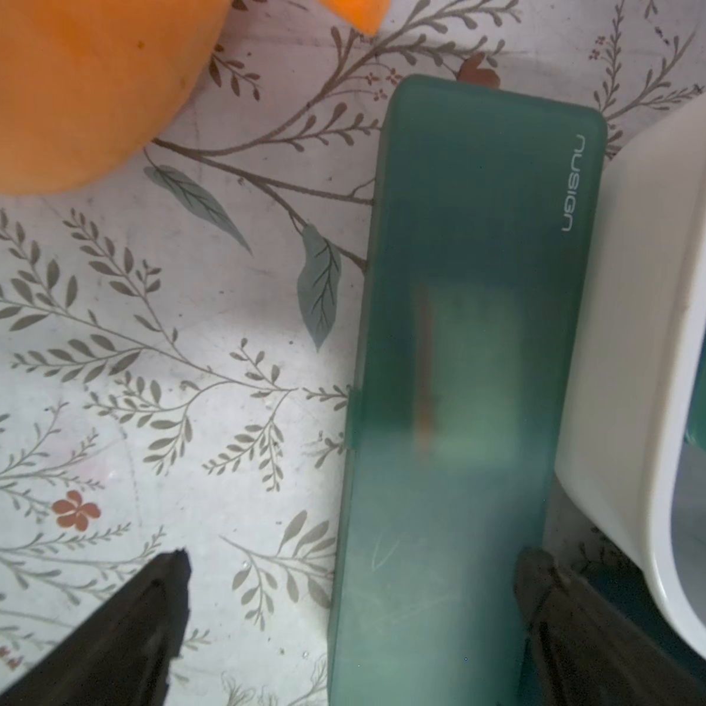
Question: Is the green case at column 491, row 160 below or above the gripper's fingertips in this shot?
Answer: Above

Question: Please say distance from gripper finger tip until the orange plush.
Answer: Approximately 13.0 cm

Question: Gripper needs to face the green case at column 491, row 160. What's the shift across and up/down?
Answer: 3.9 cm to the right; 8.2 cm up

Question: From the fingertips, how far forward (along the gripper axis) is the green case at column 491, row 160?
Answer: Approximately 6.9 cm

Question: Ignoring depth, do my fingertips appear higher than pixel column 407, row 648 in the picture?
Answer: Yes

